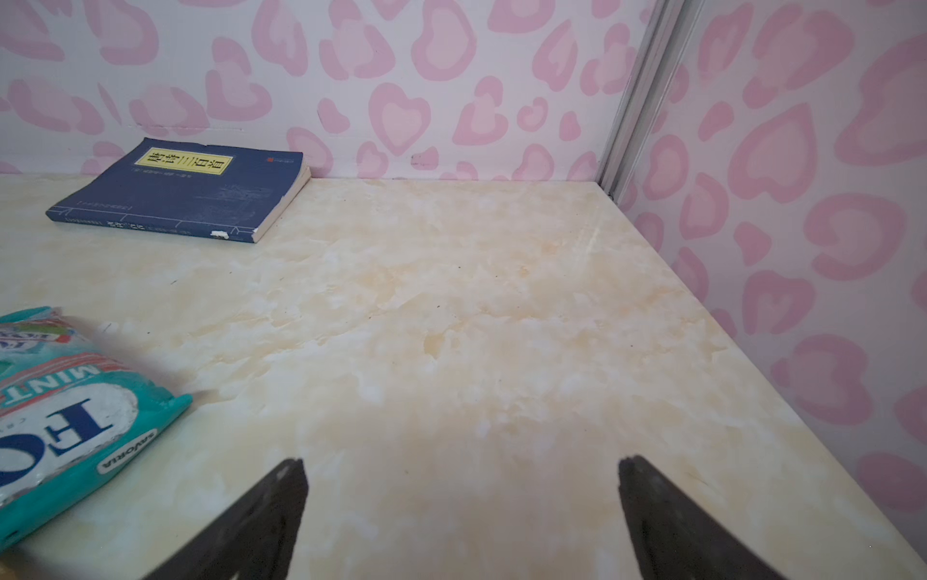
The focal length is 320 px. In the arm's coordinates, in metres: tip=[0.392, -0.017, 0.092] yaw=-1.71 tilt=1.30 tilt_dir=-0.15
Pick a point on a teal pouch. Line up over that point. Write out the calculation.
Teal pouch: pixel (82, 412)
Going straight down, the gripper lands at: (446, 552)
Error right in the image ≈ -0.175 m
Error up in the image ≈ 0.043 m
Image right, in the arm's axes = (cos(yaw), sin(yaw)) = (cos(-1.71), sin(-1.71)) = (-0.139, -0.990)
Image up, in the arm's axes = (-sin(yaw), cos(yaw)) = (0.990, -0.139)
Move = error right · image right + error up · image up = -0.175 · (-0.139, -0.990) + 0.043 · (0.990, -0.139) = (0.067, 0.167) m
New position = tip + move = (0.392, -0.017) + (0.067, 0.167) = (0.459, 0.150) m
Length of the move = √(0.067² + 0.167²) = 0.180 m
Lined up before the move (within 0.02 m)? 0.180 ≥ 0.02, so no
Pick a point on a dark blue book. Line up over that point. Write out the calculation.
Dark blue book: pixel (178, 188)
Going straight down, the gripper lands at: (446, 552)
Error right in the image ≈ -0.275 m
Error up in the image ≈ 0.272 m
Image right, in the arm's axes = (cos(yaw), sin(yaw)) = (cos(-1.71), sin(-1.71)) = (-0.139, -0.990)
Image up, in the arm's axes = (-sin(yaw), cos(yaw)) = (0.990, -0.139)
Move = error right · image right + error up · image up = -0.275 · (-0.139, -0.990) + 0.272 · (0.990, -0.139) = (0.308, 0.234) m
New position = tip + move = (0.392, -0.017) + (0.308, 0.234) = (0.700, 0.217) m
Length of the move = √(0.308² + 0.234²) = 0.387 m
Lined up before the move (within 0.02 m)? 0.387 ≥ 0.02, so no
